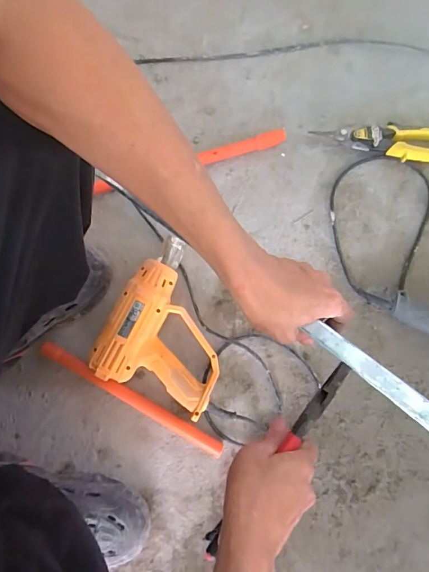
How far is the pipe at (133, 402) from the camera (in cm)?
58.1
